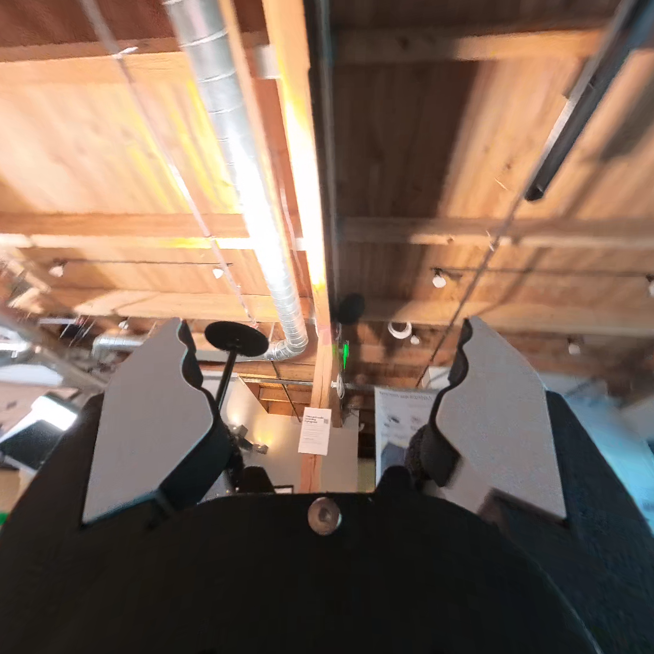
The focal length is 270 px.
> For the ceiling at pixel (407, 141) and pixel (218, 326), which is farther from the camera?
The ceiling at pixel (407, 141)
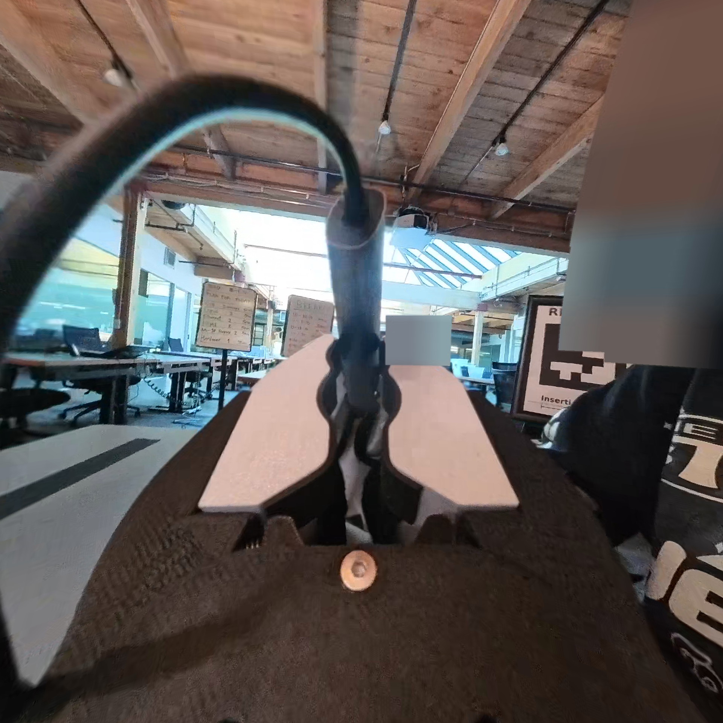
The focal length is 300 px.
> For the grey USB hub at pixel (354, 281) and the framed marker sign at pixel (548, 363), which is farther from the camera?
The framed marker sign
